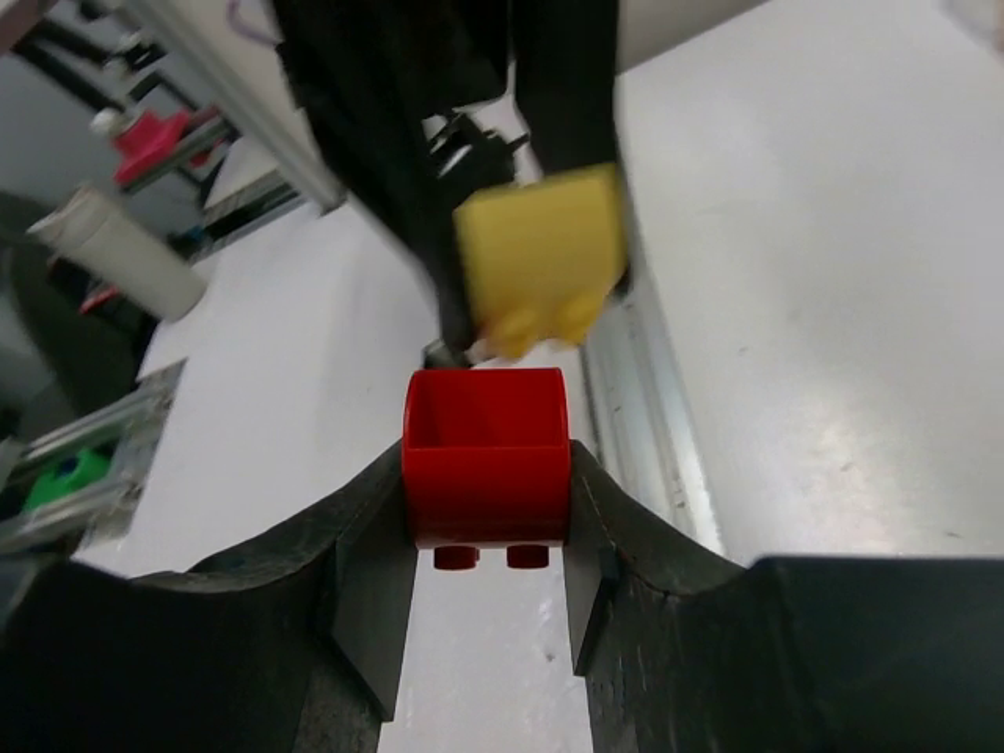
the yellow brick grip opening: 35 mm
